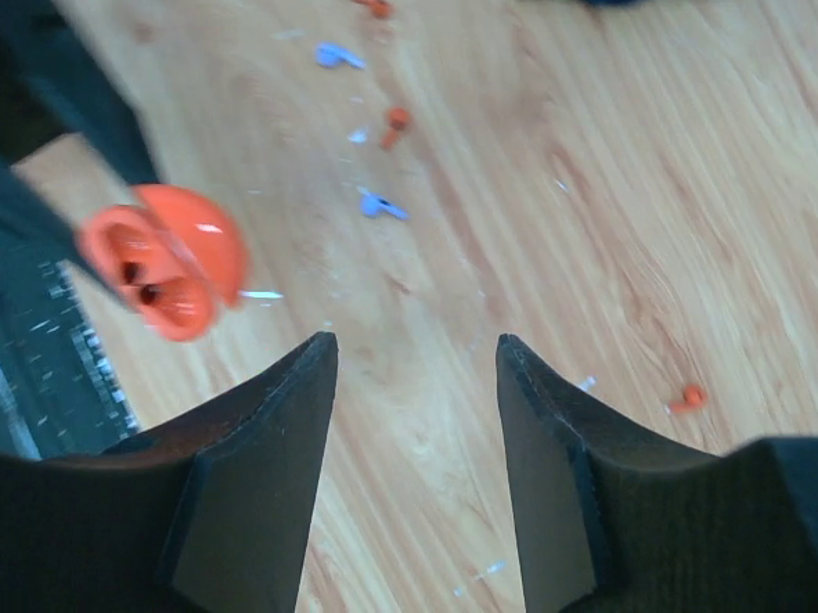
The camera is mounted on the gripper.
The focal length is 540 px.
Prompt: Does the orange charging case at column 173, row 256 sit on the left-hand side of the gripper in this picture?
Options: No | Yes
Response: Yes

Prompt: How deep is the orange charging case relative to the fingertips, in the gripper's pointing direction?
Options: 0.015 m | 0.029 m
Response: 0.029 m

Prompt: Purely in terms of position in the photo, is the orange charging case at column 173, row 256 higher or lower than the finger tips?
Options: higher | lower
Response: higher

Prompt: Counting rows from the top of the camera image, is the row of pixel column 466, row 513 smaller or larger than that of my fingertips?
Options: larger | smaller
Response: larger

